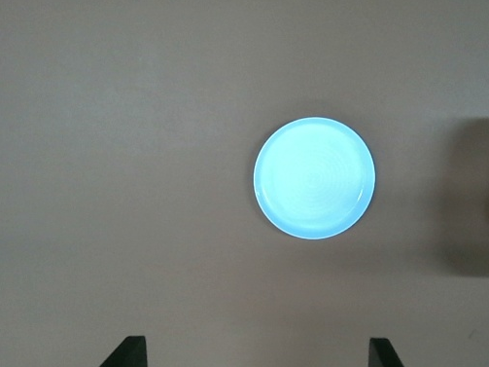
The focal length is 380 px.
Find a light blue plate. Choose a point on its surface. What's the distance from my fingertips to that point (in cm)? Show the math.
Where the fingertips would meet: pixel (257, 359), depth ≈ 16.4 cm
Light blue plate: pixel (313, 168), depth ≈ 58.6 cm
Ahead = object depth − fingertip depth = 58.6 − 16.4 = 42.2 cm
Right of the fingertips ≈ 6.1 cm
Down from the fingertips ≈ -13.6 cm
Total distance = √(ahead² + right² + down²) = √(42.2² + 6.1² + (-13.6)²) = 44.8 cm
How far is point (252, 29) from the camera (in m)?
0.553
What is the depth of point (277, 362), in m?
0.645
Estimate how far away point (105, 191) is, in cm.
58.7
